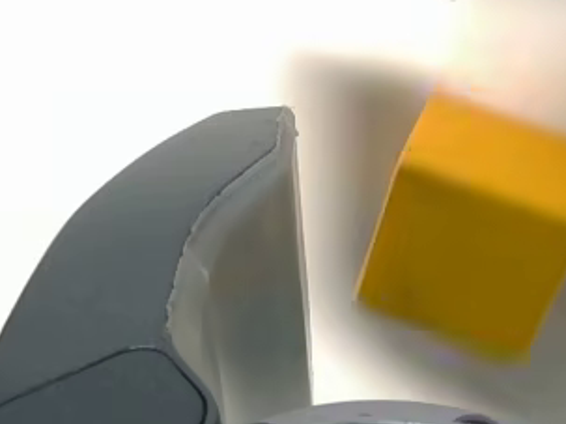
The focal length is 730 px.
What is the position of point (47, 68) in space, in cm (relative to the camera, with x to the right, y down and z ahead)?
(-7.0, -4.3, 21.6)

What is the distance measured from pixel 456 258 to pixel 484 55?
5.1cm

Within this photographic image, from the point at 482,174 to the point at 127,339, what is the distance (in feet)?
0.312

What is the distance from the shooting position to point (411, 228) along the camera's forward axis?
6.11 inches

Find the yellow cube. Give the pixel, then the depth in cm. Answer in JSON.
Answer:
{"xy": [475, 221], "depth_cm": 14.9}

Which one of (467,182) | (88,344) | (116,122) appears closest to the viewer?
(88,344)

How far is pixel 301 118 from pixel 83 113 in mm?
70

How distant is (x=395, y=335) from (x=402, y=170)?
3.38 inches

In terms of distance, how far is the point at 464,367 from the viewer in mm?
219

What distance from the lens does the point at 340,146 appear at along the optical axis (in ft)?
0.643

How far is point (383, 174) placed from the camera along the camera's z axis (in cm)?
19.6

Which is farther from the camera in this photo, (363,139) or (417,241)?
(363,139)

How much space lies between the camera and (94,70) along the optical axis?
0.211 meters

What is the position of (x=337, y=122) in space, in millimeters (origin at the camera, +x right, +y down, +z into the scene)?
(14, -24, 193)

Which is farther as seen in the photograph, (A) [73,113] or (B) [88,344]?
(A) [73,113]

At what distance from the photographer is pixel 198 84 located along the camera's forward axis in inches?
7.93

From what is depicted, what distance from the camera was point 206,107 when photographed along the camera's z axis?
0.670 feet

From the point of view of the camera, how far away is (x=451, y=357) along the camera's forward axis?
0.718 feet
